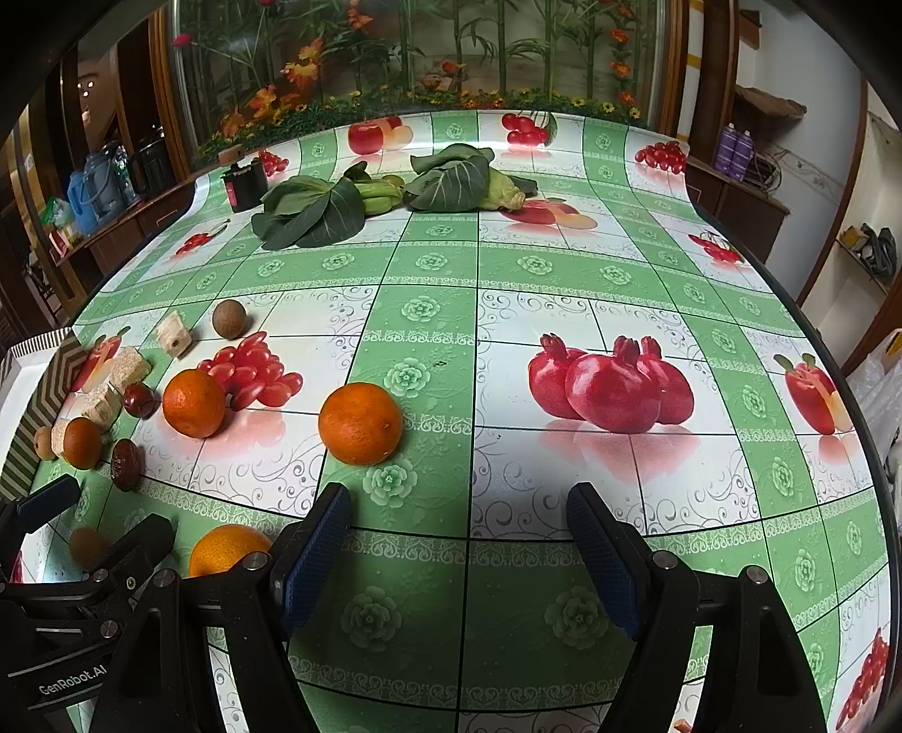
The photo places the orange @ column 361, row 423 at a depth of 11.5 centimeters.
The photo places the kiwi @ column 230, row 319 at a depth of 16.6 centimeters.
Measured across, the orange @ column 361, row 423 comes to 3.0 centimeters.
